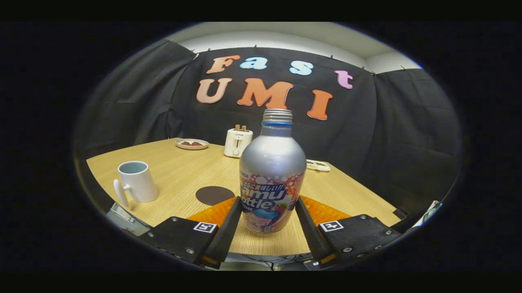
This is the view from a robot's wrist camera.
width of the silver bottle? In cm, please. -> 6.1 cm
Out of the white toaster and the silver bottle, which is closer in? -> The silver bottle
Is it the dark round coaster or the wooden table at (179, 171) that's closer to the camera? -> The dark round coaster
